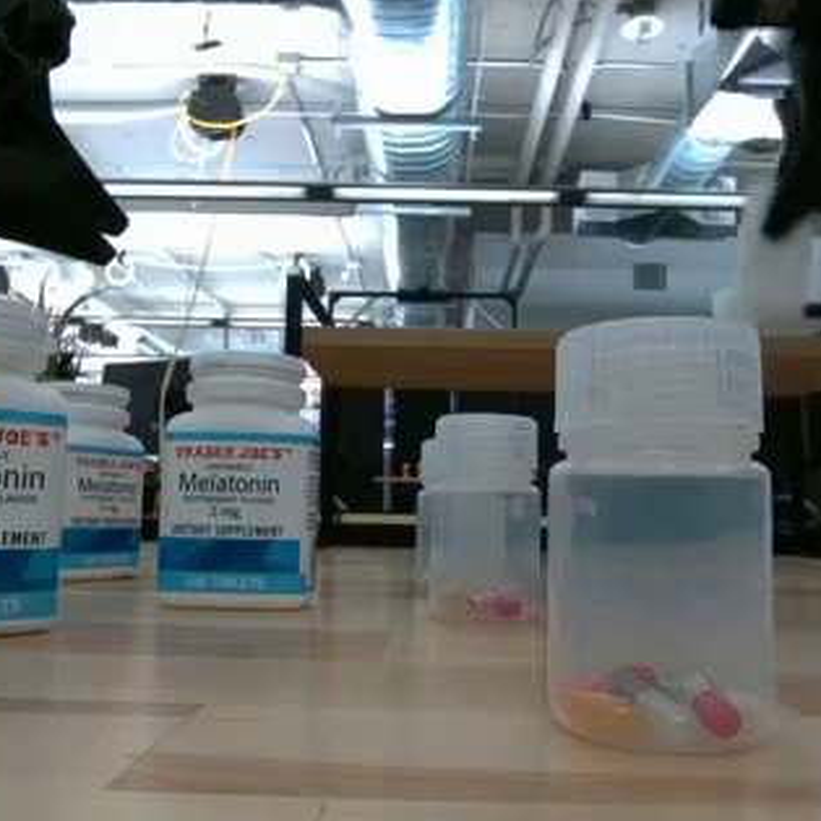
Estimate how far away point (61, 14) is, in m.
0.42
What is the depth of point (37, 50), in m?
0.44
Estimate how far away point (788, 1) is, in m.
0.40
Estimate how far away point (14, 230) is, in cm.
43.3
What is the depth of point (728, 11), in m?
0.42
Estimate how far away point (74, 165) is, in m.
0.40
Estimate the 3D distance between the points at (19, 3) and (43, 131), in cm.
6.5
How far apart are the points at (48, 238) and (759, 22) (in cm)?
37.5
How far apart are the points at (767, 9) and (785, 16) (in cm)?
1.2
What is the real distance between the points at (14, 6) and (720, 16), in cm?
32.6
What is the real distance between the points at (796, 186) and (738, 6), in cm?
10.0
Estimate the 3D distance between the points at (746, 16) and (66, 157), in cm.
33.6
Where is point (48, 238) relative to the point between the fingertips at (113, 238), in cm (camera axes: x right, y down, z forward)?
-3.5, -0.1, 0.4
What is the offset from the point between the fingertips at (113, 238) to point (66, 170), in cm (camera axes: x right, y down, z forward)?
-0.9, -2.4, -3.6
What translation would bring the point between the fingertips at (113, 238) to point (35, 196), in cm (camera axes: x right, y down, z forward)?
-2.2, -1.1, -3.9
